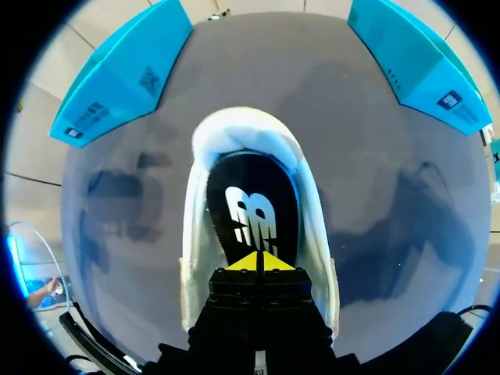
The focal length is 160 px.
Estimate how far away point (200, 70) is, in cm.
20.9
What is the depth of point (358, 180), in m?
0.169
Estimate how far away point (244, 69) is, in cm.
20.0
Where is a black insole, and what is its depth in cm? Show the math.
Position in the image: (252, 203)
Opposite edges: (208, 208), (298, 208)
Apparent span = 298 − 208 = 90 px
Actual span ≈ 5.7 cm
Distance from the camera = focal length × actual span ÷ apparent span = 160 × 5.7 ÷ 90 = 10.1 cm
